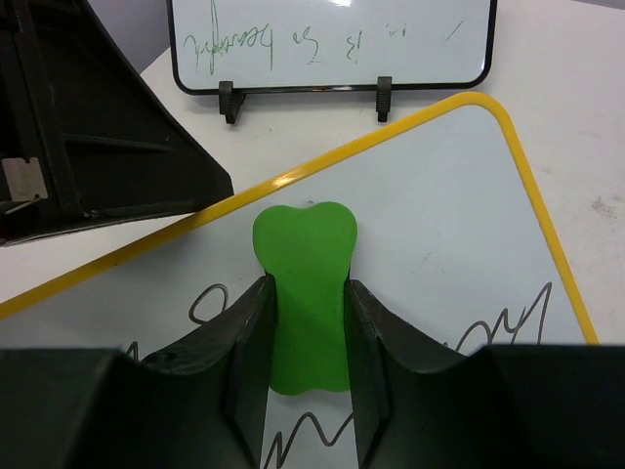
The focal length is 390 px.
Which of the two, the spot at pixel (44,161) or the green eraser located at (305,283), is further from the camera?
The green eraser located at (305,283)
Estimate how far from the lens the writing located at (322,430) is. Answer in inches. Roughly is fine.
~6 inches
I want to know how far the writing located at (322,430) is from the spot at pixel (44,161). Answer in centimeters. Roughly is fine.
~14 centimeters
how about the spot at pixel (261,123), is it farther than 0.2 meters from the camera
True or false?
True
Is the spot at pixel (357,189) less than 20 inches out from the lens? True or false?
True
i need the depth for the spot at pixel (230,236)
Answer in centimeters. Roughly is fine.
~15 centimeters
